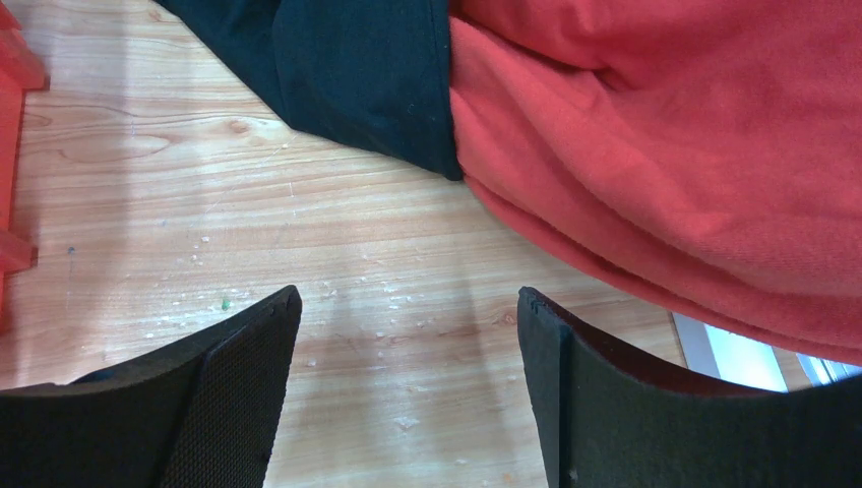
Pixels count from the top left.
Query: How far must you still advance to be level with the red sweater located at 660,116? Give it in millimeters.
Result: 104
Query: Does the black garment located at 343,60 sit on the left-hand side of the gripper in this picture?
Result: Yes
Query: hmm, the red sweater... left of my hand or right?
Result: right
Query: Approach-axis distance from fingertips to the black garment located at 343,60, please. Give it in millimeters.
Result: 91
